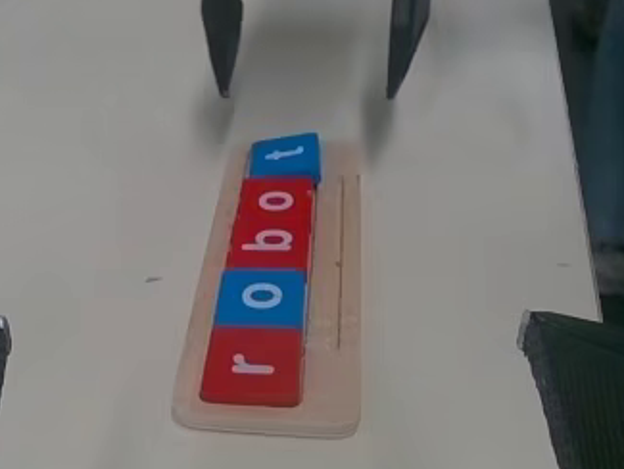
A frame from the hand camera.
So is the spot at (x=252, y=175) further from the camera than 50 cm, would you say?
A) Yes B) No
B) No

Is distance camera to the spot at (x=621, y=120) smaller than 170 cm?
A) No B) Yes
B) Yes

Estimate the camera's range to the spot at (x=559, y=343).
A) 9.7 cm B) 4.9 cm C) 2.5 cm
A) 9.7 cm

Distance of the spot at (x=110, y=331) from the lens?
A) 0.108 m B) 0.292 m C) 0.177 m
B) 0.292 m

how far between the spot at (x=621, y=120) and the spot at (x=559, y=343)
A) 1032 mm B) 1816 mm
A) 1032 mm

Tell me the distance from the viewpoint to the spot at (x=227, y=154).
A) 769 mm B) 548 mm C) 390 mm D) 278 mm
C) 390 mm

